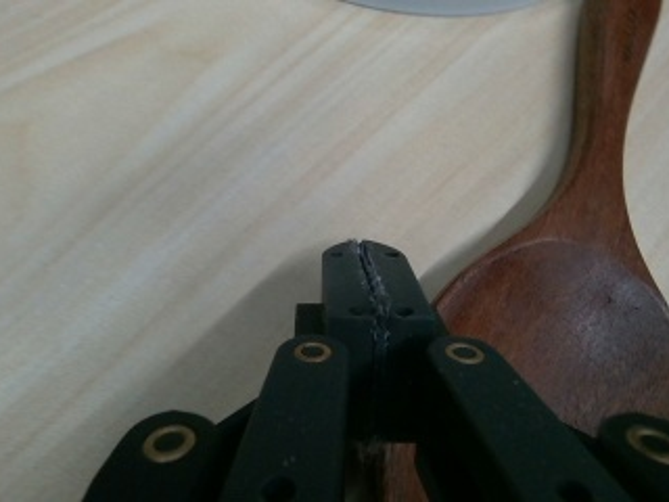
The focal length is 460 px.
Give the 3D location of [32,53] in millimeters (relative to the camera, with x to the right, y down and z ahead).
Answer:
(-85, -55, 123)

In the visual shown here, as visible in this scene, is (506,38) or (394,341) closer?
(394,341)

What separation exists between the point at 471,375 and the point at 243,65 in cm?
11.0

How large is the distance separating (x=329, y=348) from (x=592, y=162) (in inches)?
4.11

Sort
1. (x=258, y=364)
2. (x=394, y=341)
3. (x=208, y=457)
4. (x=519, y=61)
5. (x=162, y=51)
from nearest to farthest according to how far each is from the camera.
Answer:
(x=208, y=457)
(x=394, y=341)
(x=258, y=364)
(x=162, y=51)
(x=519, y=61)

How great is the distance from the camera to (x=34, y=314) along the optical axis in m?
0.10

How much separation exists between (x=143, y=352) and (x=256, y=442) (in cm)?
6.3

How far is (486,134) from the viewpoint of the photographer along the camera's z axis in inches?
5.58

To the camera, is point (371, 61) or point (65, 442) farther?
point (371, 61)

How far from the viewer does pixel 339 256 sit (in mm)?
101

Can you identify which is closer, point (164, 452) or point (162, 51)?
point (164, 452)

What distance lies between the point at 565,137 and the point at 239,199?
10.5 centimetres

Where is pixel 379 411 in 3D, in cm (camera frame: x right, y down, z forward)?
(0.8, 2.8, 7.9)

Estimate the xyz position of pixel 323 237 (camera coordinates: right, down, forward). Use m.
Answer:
(-0.003, -0.004, 0.122)

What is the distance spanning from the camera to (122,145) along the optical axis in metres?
0.12

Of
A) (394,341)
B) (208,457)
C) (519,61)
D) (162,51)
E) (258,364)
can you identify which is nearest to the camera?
(208,457)

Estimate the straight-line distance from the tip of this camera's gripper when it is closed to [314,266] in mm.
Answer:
13

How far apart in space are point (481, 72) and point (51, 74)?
0.13 meters

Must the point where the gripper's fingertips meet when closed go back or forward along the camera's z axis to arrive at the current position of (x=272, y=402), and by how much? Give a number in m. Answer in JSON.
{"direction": "back", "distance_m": 0.053}

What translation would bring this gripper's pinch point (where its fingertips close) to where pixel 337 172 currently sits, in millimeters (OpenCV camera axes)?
(-5, -30, 15)

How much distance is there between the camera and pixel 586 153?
134mm

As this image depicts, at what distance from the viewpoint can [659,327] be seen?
0.376ft

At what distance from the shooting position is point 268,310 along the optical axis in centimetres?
11.4

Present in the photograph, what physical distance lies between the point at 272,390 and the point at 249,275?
5.6 centimetres

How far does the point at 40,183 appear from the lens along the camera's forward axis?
0.371ft

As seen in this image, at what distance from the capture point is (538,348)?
0.11m

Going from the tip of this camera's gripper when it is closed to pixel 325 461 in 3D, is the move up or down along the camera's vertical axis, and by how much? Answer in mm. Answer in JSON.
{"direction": "down", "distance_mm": 16}
